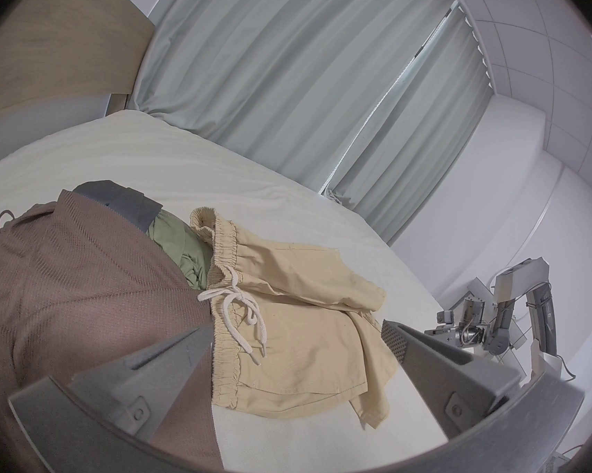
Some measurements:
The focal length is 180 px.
how far away is the spot at x=270, y=295 from the camera in this shot
=> 27cm
Measure the spot at x=270, y=295 to the spot at x=437, y=167, straight line.
=> 228cm
Depth ordering question: the spot at x=395, y=318 in front of the spot at x=339, y=180 relative to the camera? Write 1 for yes and 0 for no.
=> 1
Distance of the spot at x=277, y=179 from the lens?
=> 101cm
Work out how far the spot at x=269, y=369 is from the camera's viewpoint.
=> 18cm
The spot at x=437, y=167 is how far from the camera?
=> 161cm
Give me the depth of the spot at x=382, y=113.
=> 111cm
